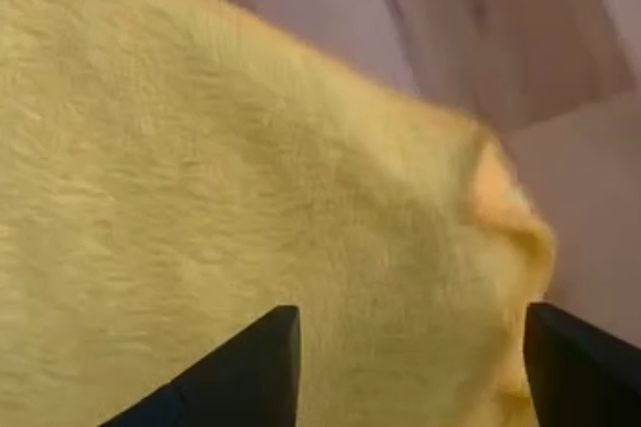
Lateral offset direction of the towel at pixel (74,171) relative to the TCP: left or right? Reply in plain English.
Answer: Compared with the jaws, the towel at pixel (74,171) is off to the left.
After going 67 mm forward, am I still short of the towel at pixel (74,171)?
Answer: no
